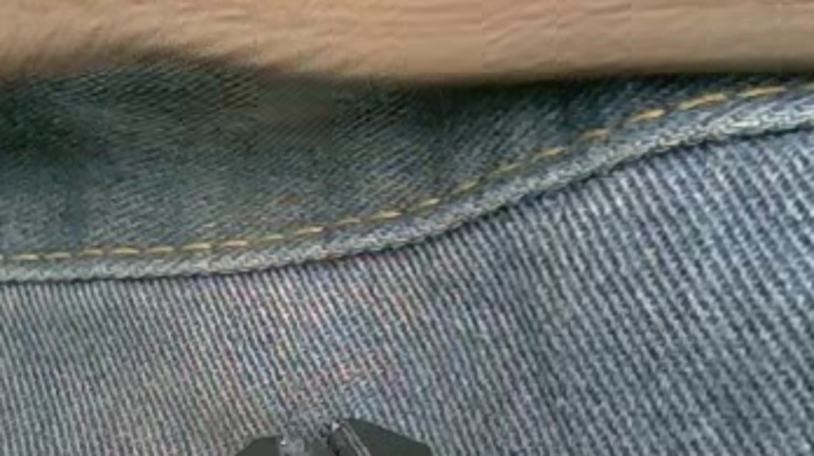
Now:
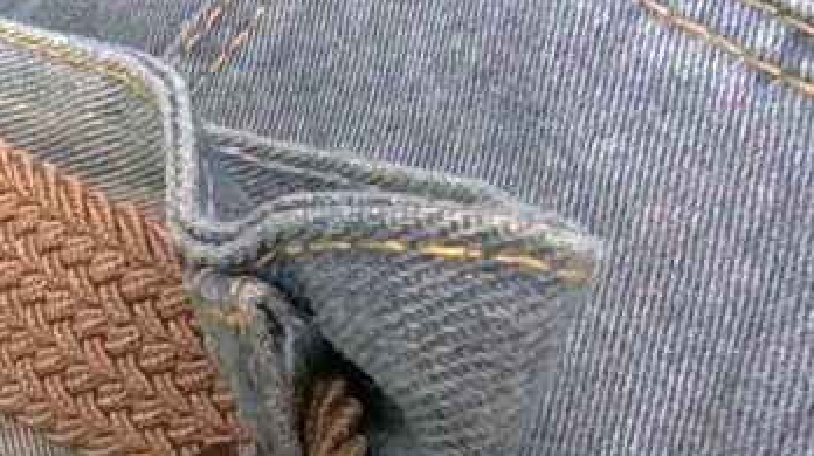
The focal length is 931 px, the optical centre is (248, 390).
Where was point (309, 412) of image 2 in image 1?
moved
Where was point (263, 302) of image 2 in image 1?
moved
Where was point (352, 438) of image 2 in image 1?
moved
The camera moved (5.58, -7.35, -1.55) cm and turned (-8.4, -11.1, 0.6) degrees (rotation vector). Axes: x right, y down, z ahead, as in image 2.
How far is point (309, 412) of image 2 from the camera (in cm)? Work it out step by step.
Same point in image 1: it moved, so can't triangulate
Depth by eye ~ 7.1 cm
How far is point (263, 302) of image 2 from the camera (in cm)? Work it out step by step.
Same point in image 1: it moved, so can't triangulate
Depth by eye ~ 6.9 cm
